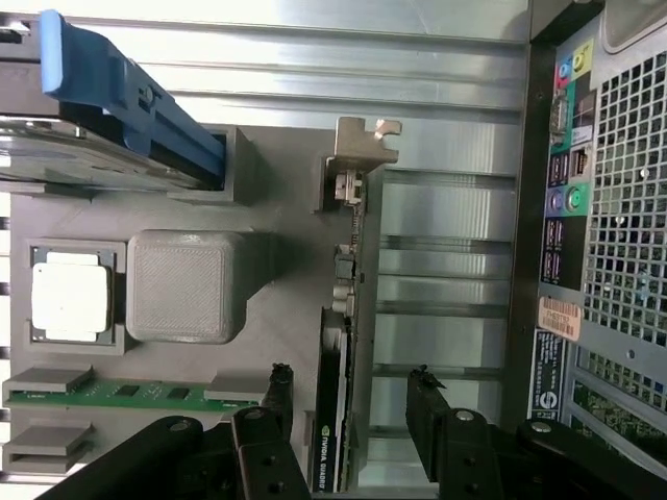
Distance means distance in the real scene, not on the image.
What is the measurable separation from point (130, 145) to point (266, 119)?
0.14 meters

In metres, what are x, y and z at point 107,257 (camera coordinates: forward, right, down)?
(0.229, -0.127, 0.002)

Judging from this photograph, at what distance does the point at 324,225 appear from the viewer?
24.4cm

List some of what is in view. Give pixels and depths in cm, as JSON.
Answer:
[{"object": "green memory stick", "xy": [125, 393], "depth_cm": 23.0}, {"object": "processor", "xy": [70, 296], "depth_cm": 22.6}]

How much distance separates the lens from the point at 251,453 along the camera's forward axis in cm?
8.4

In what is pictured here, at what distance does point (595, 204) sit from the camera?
191 millimetres

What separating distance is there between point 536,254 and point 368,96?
13.5 centimetres

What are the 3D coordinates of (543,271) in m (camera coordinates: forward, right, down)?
(0.231, 0.120, 0.009)

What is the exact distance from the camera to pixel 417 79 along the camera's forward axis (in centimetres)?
24.5

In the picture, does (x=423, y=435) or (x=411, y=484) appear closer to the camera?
(x=423, y=435)

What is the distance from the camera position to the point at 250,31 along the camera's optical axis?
242 mm

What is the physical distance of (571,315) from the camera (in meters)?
0.20

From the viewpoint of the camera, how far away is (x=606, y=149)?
18.4 cm

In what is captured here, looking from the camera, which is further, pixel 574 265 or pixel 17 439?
pixel 17 439

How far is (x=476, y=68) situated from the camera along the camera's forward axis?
24.5cm

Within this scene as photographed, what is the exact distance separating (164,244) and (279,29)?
7.54 inches

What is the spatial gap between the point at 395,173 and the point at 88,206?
183 mm

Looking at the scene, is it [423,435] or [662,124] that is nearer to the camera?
[423,435]
